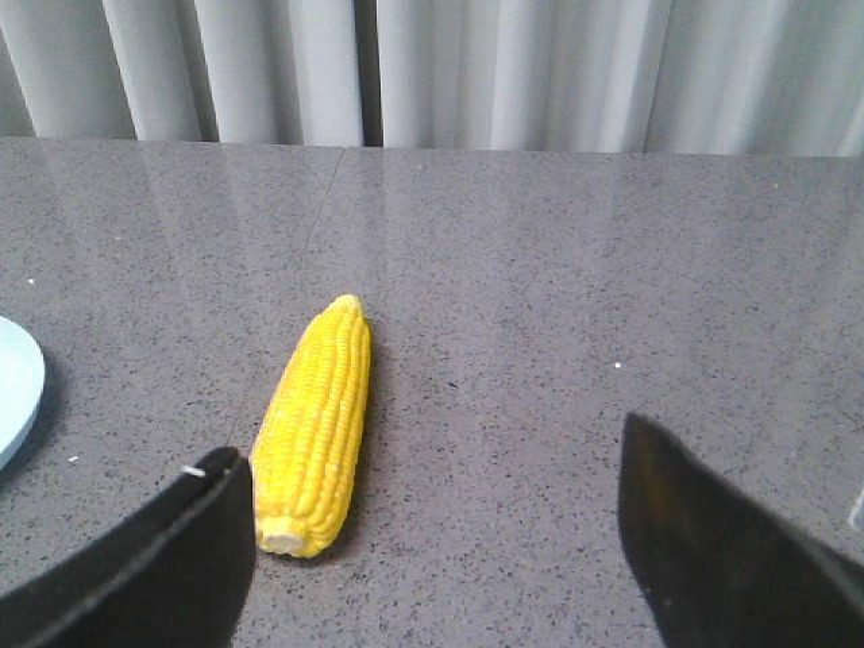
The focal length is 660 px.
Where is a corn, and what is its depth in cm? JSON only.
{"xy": [307, 444], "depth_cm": 30.7}
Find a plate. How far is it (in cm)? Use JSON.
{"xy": [22, 365], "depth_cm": 39.8}
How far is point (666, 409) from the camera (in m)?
0.39
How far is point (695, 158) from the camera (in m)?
0.68
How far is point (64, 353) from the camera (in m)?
0.43
